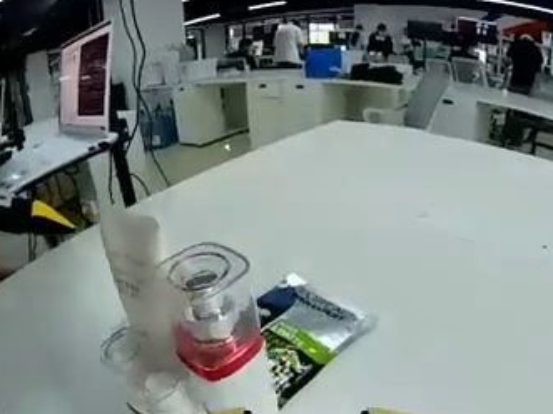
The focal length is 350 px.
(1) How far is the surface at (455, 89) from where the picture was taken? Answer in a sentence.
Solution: Looking through the camera, the surface at (455, 89) is about 227.3 centimeters away.
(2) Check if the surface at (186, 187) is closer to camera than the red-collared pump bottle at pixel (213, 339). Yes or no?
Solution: no
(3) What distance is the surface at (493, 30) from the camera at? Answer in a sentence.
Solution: The surface at (493, 30) has a depth from the camera of 367.6 centimeters.
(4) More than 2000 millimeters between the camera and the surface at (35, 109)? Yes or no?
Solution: yes
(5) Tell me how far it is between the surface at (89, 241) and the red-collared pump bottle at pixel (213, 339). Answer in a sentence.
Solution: The red-collared pump bottle at pixel (213, 339) lies at a distance from the surface at (89, 241) of about 49.3 centimeters.
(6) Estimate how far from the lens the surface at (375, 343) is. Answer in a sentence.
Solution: The surface at (375, 343) appears at a camera distance of 30.1 centimeters.
